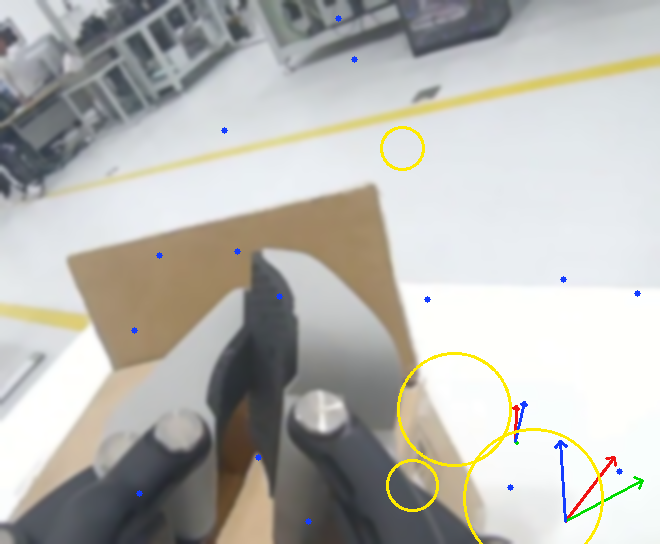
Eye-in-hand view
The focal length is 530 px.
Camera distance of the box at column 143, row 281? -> about 40.4 centimeters
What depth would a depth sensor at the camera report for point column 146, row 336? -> about 43.2 centimeters
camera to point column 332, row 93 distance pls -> about 319.5 centimeters
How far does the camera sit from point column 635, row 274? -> about 131.7 centimeters
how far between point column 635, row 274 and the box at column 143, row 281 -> about 126.5 centimeters
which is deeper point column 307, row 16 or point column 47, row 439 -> point column 307, row 16
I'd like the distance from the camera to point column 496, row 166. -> about 191.6 centimeters
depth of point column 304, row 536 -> about 8.9 centimeters
